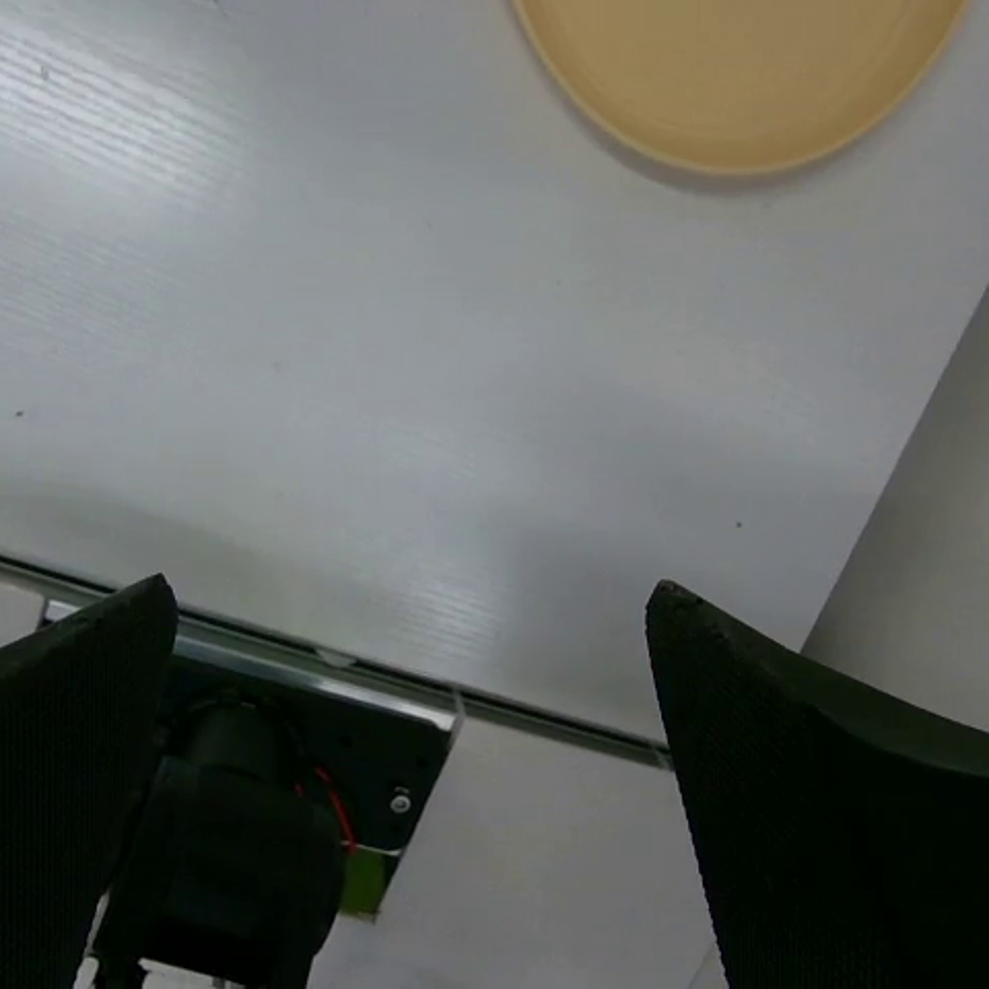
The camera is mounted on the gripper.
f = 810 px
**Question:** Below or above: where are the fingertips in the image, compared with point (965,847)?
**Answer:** above

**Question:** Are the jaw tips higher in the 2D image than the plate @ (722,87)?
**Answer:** no

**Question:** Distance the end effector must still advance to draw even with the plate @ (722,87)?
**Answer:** 26.1cm

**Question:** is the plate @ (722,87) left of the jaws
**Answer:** no

